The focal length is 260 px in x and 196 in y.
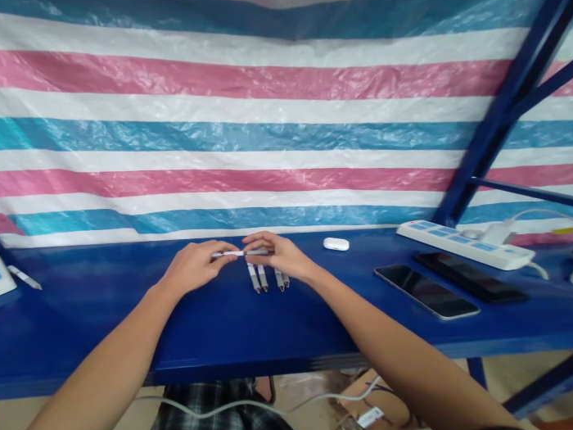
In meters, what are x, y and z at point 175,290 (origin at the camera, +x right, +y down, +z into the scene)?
(-0.158, 0.145, 0.338)

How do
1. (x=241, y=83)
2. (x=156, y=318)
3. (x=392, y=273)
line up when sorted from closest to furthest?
(x=156, y=318)
(x=241, y=83)
(x=392, y=273)

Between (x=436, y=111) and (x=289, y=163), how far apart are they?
1.049 ft

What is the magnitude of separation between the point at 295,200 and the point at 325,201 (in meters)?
0.08

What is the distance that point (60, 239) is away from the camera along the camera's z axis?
53.7cm

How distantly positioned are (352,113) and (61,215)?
2.439 ft

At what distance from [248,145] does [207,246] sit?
333mm

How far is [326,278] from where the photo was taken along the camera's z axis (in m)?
0.39

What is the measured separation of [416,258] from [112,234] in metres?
0.71

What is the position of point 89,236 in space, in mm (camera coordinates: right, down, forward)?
(-493, 68, 555)

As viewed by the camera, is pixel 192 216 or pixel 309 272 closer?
pixel 309 272

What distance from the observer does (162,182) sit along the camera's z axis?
55.6cm

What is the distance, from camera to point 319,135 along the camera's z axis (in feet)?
2.10

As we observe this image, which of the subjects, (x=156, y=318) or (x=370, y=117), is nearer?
(x=156, y=318)

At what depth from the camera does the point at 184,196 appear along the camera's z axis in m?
0.59

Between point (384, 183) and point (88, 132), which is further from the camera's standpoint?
point (384, 183)

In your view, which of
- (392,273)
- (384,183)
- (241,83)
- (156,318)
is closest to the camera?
(156,318)

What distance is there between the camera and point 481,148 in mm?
693

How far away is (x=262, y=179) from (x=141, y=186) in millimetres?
285

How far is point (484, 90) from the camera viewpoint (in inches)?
25.13

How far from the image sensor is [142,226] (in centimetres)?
56.2

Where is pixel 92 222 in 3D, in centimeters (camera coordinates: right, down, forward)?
(-47.6, 2.0, 55.0)

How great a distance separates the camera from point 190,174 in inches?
22.60
